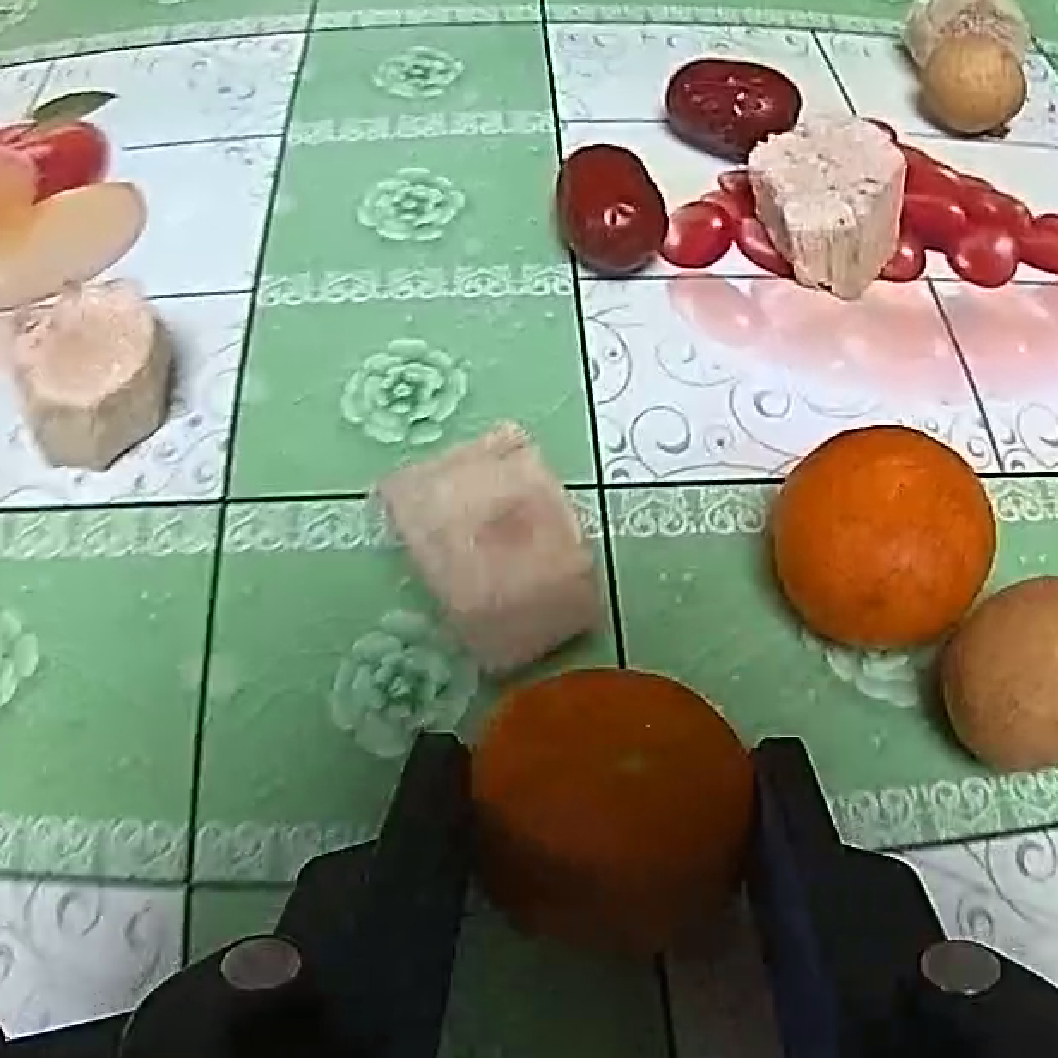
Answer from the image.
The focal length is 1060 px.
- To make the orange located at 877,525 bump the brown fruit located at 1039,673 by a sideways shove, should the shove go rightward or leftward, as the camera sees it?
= rightward
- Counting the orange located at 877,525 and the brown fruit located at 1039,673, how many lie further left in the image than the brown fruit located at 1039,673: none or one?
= one
